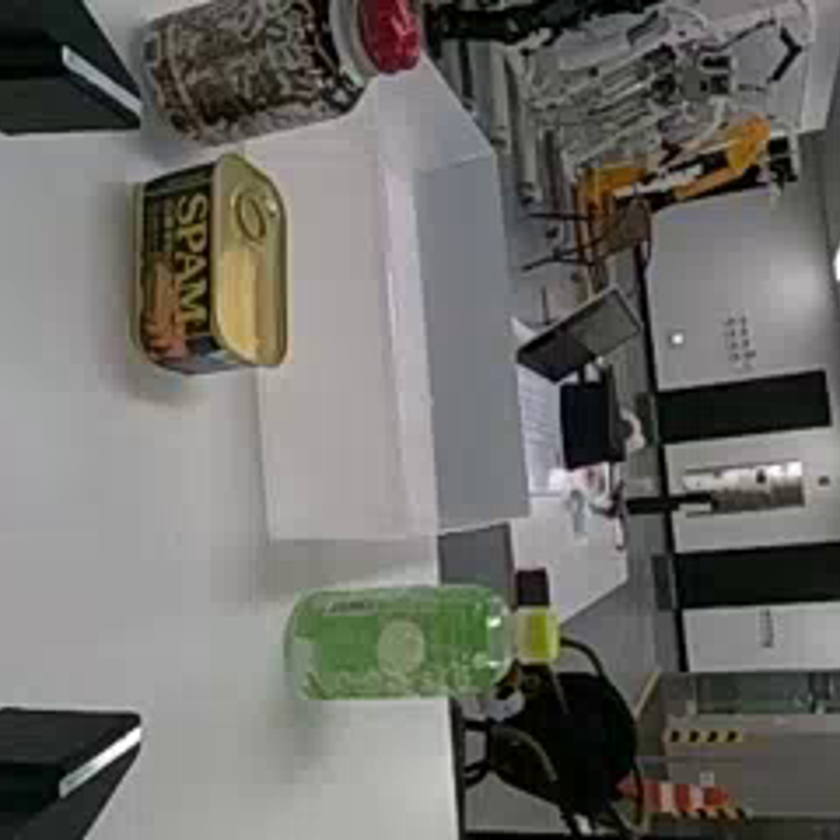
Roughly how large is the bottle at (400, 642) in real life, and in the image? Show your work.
Actual size ≈ 15.5 cm
Edges: (287, 647), (557, 636)
Size in the image = √((557 - 287)² + (647 - 636)²) = 270 px
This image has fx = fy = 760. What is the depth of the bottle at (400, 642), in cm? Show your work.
Distance = focal length · actual size / size in the image = 760 · 15.5 / 270 = 43.6 cm
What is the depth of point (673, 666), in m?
7.937
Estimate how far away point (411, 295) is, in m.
0.667
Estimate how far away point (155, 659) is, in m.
0.342
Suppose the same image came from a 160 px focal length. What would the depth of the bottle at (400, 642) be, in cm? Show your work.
Distance = focal length · actual size / size in the image = 160 · 15.5 / 270 = 9.2 cm
